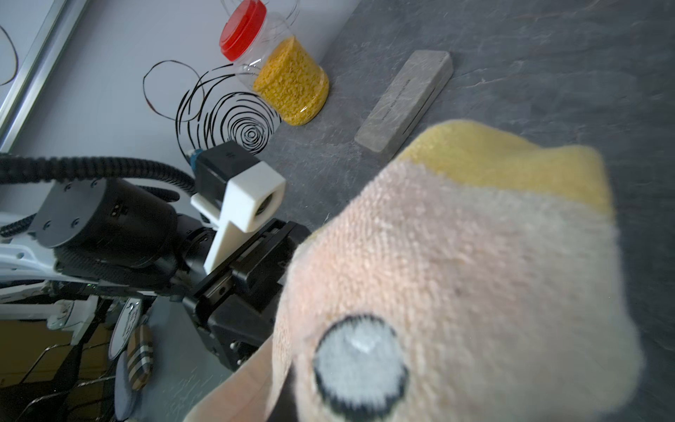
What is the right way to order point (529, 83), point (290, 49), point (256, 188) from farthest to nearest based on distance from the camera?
1. point (290, 49)
2. point (529, 83)
3. point (256, 188)

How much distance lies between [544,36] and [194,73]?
0.627 metres

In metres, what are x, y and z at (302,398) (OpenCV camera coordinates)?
(-0.007, 0.045, 0.060)

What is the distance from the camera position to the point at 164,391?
519 millimetres

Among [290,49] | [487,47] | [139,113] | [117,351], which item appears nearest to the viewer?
[487,47]

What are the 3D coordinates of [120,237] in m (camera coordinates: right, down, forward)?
(-0.154, 0.019, 0.172)

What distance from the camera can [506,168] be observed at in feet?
0.225

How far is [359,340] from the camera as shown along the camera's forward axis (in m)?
0.058

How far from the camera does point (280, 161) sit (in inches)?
21.87

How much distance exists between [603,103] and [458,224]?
30.8 centimetres

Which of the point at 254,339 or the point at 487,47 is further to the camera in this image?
the point at 487,47

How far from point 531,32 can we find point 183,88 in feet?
2.086

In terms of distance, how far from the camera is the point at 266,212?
0.155 metres

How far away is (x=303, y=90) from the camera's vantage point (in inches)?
19.02

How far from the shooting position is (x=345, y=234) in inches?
2.75

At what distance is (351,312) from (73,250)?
20.3cm

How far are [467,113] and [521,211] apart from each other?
31.1 cm

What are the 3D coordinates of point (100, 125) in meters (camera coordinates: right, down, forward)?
(-0.477, -0.164, 0.489)

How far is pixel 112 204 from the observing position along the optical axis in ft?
0.546

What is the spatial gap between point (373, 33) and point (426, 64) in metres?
0.234

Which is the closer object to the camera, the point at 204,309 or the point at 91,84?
the point at 204,309

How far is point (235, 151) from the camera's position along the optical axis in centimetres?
14.7

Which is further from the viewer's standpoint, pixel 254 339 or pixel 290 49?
pixel 290 49
